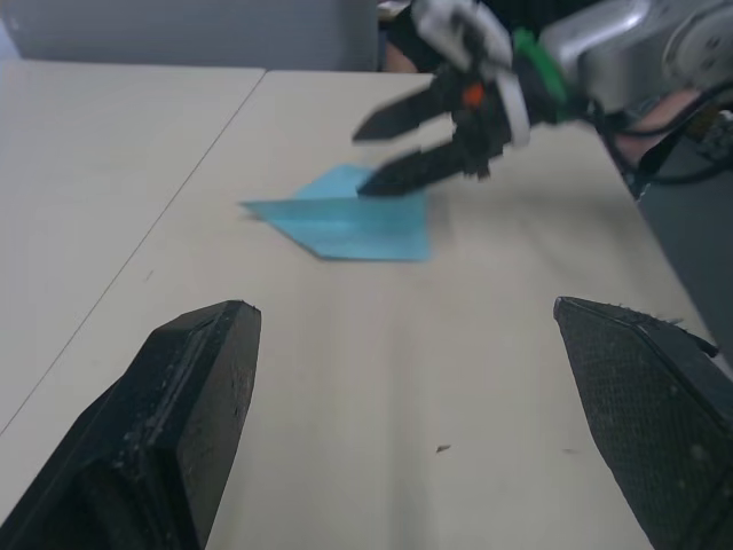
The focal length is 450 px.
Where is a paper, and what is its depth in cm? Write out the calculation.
Pixel: (339, 226)
Endpoints: (248, 208), (425, 215)
Size in pixels = sqrt((425 - 248)^2 + (215 - 208)^2) = 177 px
True size ≈ 14.5 cm
Distance from the camera = focal length * true size / size in pixels = 450 * 14.5 / 177 = 36.9 cm
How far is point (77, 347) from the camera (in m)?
0.274
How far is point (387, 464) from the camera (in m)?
0.225
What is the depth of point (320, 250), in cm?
33.1
